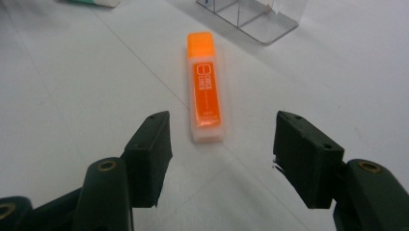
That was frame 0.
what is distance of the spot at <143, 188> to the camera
approximately 7.2 cm

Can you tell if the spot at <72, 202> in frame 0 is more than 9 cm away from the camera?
no

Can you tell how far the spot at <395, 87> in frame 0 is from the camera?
approximately 18.4 cm

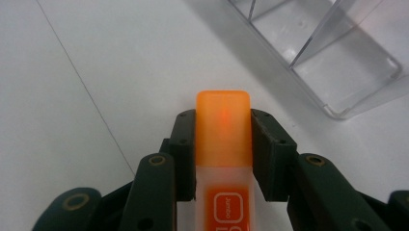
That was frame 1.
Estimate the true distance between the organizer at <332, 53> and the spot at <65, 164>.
approximately 17.1 cm

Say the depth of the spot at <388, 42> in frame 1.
approximately 13.2 cm

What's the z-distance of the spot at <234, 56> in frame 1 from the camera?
approximately 13.3 cm

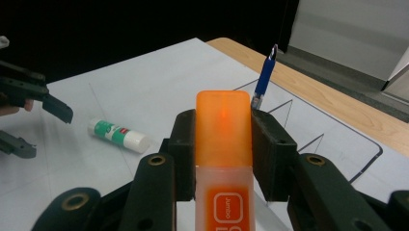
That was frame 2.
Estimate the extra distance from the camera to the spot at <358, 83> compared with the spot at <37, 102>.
approximately 108.4 cm

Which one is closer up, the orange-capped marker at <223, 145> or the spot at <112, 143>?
the orange-capped marker at <223, 145>

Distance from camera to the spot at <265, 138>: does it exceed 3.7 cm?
yes

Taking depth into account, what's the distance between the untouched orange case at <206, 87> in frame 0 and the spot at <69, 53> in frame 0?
approximately 17.4 cm

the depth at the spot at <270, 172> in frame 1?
approximately 7.0 cm

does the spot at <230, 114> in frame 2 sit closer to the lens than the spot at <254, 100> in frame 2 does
yes

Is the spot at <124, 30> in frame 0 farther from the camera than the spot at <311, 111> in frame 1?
yes

